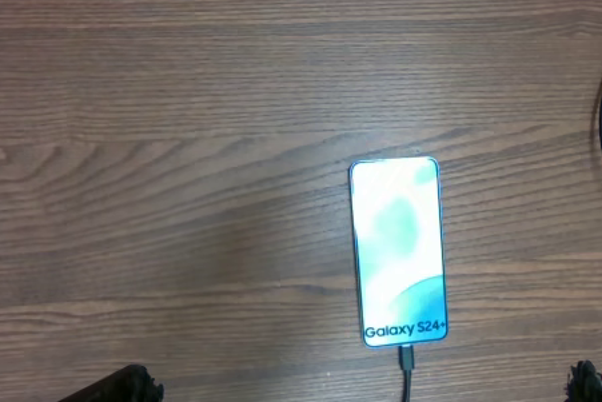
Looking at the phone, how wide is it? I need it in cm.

~7.5 cm.

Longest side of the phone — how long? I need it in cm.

~15.7 cm.

